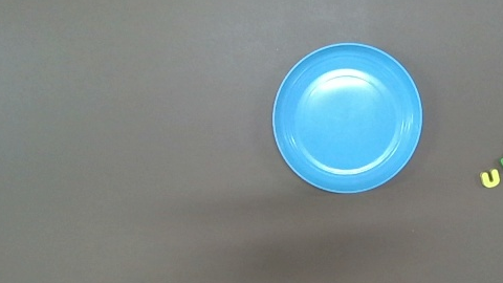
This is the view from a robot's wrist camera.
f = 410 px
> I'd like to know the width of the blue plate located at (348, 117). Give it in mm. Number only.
200
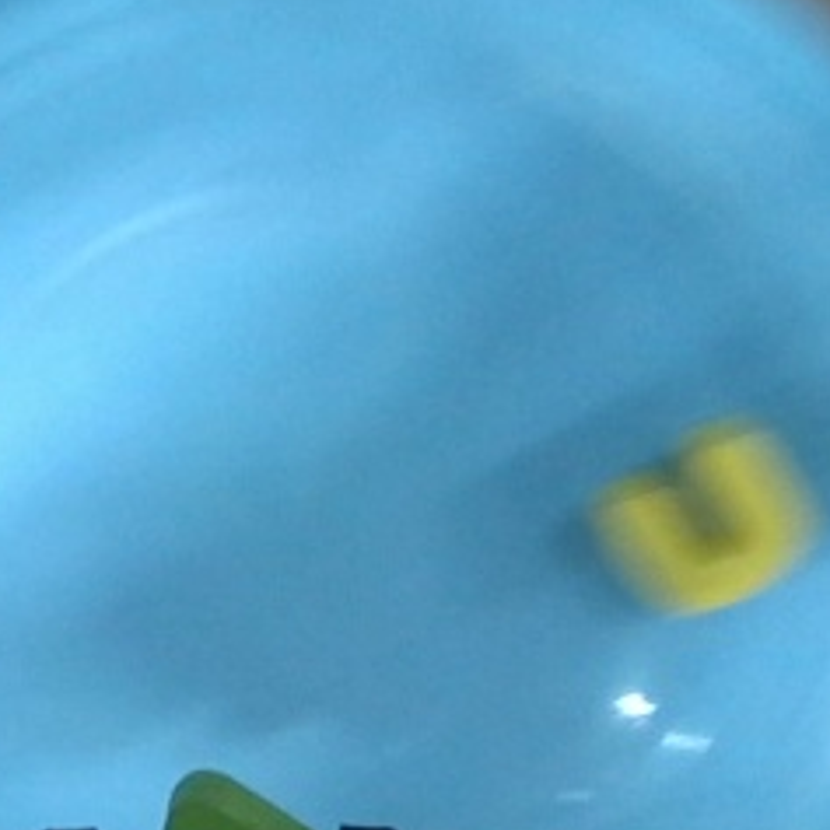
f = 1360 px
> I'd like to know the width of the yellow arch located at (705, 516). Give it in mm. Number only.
28
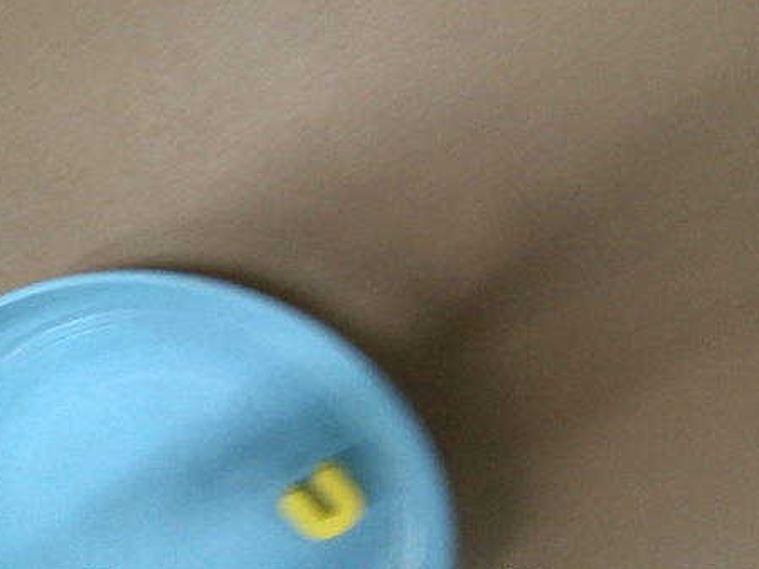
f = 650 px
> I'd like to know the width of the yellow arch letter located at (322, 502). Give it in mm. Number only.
28
